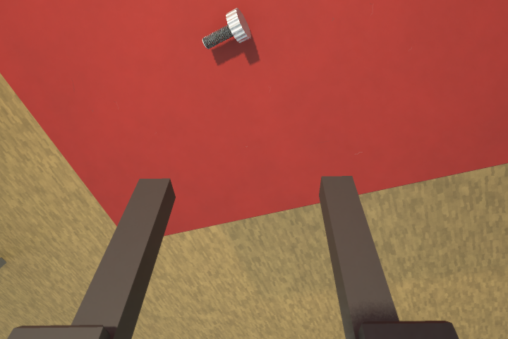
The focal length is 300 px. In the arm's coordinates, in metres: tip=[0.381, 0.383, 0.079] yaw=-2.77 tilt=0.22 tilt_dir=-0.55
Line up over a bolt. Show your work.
Bolt: at (233, 29)
Spot straight below the gripper: (280, 85)
Offset right in the image ≈ -0.035 m
Offset up in the image ≈ 0.049 m
Image right, in the arm's axes = (cos(yaw), sin(yaw)) = (cos(-2.77), sin(-2.77)) = (-0.932, -0.363)
Image up, in the arm's axes = (-sin(yaw), cos(yaw)) = (0.363, -0.932)
Move = offset right × image right + offset up × image up = -0.035 × (-0.932, -0.363) + 0.049 × (0.363, -0.932) = (0.050, -0.033) m
Goal = tip + move = (0.381, 0.383) + (0.050, -0.033) = (0.431, 0.350) m
Distance to move = √(0.050² + (-0.033)²) = 0.060 m
Lined up before moving (within 0.02 m)? 0.060 ≥ 0.02, so no
